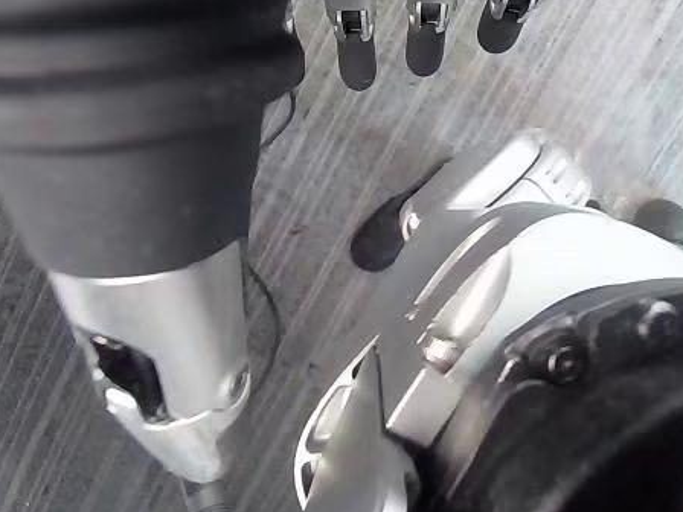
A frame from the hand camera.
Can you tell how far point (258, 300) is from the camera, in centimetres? about 66.2 cm
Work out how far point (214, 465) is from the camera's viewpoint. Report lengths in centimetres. about 12.3 cm
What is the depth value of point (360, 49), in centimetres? about 16.6 cm
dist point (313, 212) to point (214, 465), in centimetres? about 51.7 cm
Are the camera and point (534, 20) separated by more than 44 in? no
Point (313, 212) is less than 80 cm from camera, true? yes
